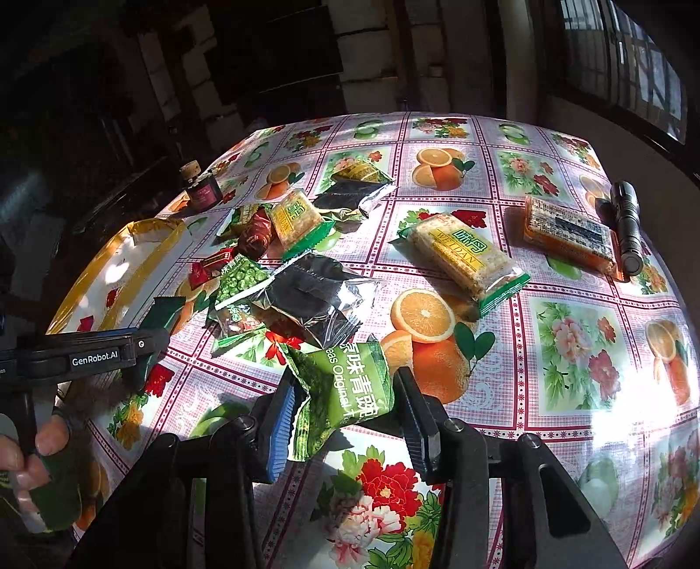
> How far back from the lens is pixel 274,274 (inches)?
8.6
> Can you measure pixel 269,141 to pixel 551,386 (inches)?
24.4
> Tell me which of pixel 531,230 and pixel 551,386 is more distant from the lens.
pixel 531,230
